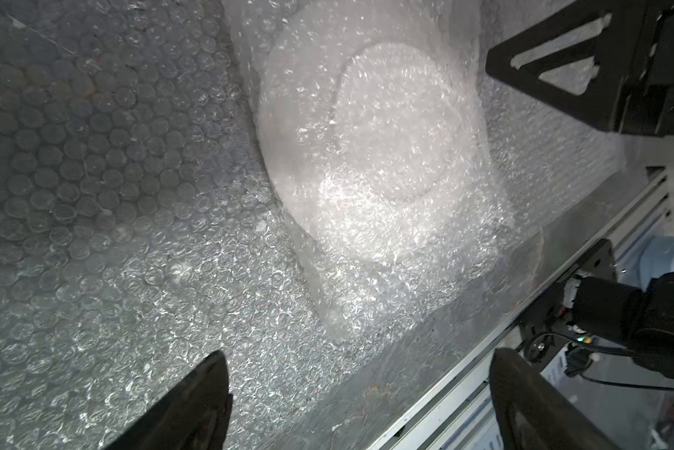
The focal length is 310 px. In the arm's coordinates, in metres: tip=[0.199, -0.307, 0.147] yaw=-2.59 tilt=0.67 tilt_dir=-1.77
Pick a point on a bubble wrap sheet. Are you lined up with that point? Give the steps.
Bubble wrap sheet: pixel (113, 257)
Spot straight below the gripper: (271, 284)
Error right in the picture ≈ -0.085 m
Error up in the picture ≈ 0.024 m
Picture right, in the arm's axes = (cos(yaw), sin(yaw)) = (cos(-2.59), sin(-2.59)) = (-0.852, -0.524)
Picture up, in the arm's axes = (-sin(yaw), cos(yaw)) = (0.524, -0.852)
Move = error right · picture right + error up · picture up = -0.085 · (-0.852, -0.524) + 0.024 · (0.524, -0.852) = (0.085, 0.024) m
Goal = tip + move = (0.199, -0.307) + (0.085, 0.024) = (0.284, -0.283) m
Length of the move = √(0.085² + 0.024²) = 0.088 m
Lined up (within 0.02 m)? 0.088 ≥ 0.02, so no
